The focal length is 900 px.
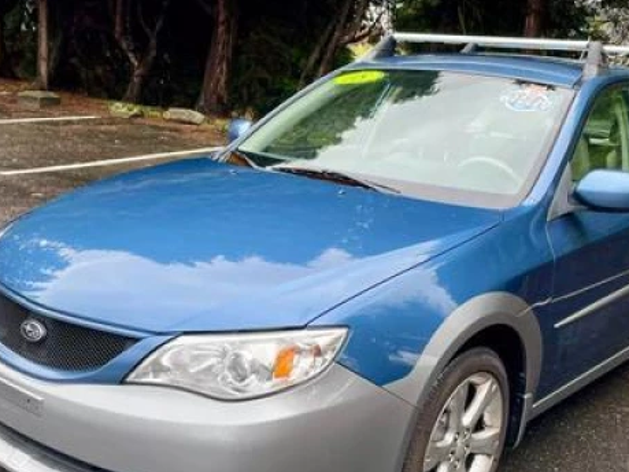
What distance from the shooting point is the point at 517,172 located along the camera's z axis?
3.51 metres

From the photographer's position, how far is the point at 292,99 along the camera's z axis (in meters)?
4.53

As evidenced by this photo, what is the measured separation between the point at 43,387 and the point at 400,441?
105cm

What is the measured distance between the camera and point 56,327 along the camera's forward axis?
8.68 ft

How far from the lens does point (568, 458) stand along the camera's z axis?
12.1 feet

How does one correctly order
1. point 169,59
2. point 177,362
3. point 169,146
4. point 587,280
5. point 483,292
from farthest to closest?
point 169,59, point 169,146, point 587,280, point 483,292, point 177,362

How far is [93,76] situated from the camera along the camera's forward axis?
19522mm

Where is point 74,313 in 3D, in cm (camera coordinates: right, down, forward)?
(-70, 23, 260)

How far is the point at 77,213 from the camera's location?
10.8 feet

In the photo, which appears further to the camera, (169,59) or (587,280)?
(169,59)

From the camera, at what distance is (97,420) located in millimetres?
2437

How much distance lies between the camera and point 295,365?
2443 mm

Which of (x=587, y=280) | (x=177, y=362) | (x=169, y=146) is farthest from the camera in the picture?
(x=169, y=146)

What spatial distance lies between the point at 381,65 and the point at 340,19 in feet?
41.1

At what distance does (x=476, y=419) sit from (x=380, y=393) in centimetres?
62

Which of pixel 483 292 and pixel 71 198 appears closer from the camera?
pixel 483 292

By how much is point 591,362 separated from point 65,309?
223cm

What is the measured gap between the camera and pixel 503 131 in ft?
12.2

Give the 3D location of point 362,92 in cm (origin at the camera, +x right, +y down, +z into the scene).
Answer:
(23, -67, 427)

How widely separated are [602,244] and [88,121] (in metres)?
11.8

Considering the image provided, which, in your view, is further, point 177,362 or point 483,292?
point 483,292

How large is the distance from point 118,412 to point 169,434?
164mm

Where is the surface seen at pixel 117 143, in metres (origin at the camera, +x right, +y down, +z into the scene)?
(-2.64, -1.23, 12.14)
